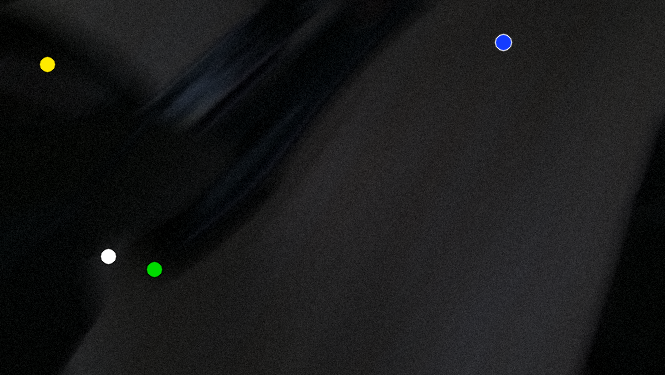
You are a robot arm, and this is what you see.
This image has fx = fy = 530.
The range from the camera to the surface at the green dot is 0.18 meters.
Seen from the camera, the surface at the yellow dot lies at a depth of 0.12 meters.
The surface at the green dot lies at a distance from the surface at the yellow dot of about 0.08 meters.
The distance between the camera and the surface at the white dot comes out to 0.18 meters.
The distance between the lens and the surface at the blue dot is 0.25 meters.
